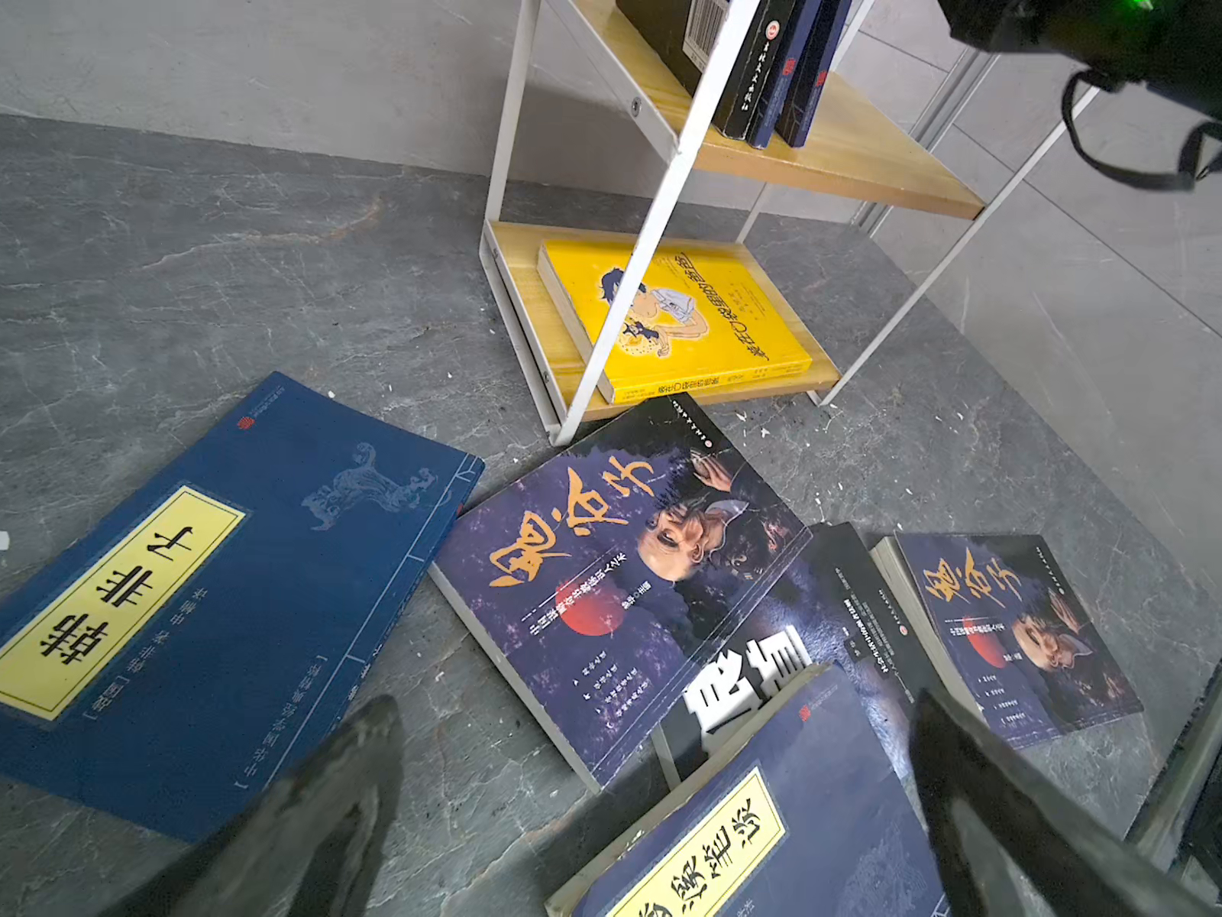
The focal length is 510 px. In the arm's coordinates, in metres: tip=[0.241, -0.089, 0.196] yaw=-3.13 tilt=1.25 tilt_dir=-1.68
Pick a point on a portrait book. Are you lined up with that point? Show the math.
Portrait book: pixel (618, 588)
Where the gripper would land if lowered straight down: (513, 860)
Error right in the picture ≈ 0.032 m
Error up in the picture ≈ 0.112 m
Picture right, in the arm's axes = (cos(yaw), sin(yaw)) = (cos(-3.13), sin(-3.13)) = (-1.000, -0.012)
Picture up, in the arm's axes = (-sin(yaw), cos(yaw)) = (0.012, -1.000)
Move = error right × picture right + error up × picture up = 0.032 × (-1.000, -0.012) + 0.112 × (0.012, -1.000) = (-0.031, -0.112) m
Target = tip + move = (0.241, -0.089) + (-0.031, -0.112) = (0.210, -0.201) m
Length of the move = √((-0.031)² + (-0.112)²) = 0.116 m
Lined up (within 0.02 m)? 0.116 ≥ 0.02, so no
